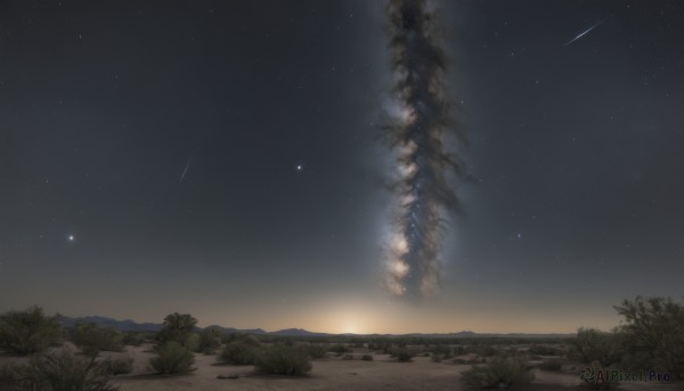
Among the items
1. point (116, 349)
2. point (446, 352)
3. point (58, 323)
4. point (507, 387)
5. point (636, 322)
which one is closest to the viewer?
point (507, 387)

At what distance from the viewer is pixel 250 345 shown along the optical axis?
74.9ft

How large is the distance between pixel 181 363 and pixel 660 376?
58.7ft

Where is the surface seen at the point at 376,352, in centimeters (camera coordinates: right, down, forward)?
(323, 1460, 3766)

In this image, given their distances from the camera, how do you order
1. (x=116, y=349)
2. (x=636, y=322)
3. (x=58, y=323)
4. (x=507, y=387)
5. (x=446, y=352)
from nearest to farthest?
(x=507, y=387) → (x=636, y=322) → (x=58, y=323) → (x=116, y=349) → (x=446, y=352)

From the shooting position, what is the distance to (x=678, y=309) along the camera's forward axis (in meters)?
16.0

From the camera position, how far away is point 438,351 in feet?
118

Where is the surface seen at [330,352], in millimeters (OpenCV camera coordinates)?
(-1051, 13810, 35625)

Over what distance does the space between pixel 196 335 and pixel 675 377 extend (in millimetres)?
28124

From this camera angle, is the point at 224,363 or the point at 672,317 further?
the point at 224,363

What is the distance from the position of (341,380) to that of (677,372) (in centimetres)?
1201

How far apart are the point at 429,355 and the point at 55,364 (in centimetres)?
3133

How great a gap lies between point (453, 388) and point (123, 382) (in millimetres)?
11140

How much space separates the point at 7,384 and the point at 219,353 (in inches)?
586

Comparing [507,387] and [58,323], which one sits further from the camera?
[58,323]

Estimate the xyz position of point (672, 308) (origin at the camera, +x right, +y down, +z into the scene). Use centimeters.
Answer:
(1311, 448, 1612)

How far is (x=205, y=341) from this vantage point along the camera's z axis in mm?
29812

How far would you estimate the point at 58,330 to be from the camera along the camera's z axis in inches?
743

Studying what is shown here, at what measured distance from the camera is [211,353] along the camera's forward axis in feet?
88.2

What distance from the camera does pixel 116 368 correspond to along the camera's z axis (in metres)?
15.2

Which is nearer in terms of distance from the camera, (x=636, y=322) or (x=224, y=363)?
(x=636, y=322)

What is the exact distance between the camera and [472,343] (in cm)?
6206

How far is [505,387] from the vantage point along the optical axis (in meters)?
13.9
